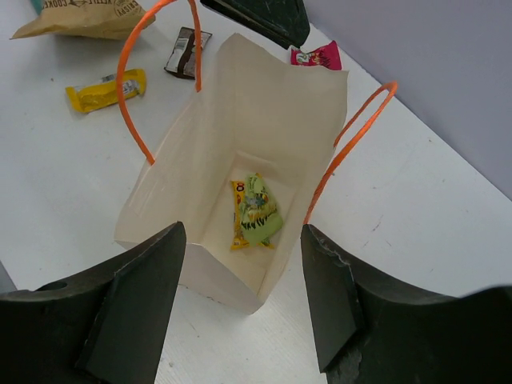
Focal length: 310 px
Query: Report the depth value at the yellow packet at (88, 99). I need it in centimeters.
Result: 53.1 cm.
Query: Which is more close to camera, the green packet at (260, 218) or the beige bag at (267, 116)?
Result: The beige bag.
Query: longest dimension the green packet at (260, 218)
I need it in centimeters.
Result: 9.3 cm.
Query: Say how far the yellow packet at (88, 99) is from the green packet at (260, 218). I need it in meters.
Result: 0.360 m.
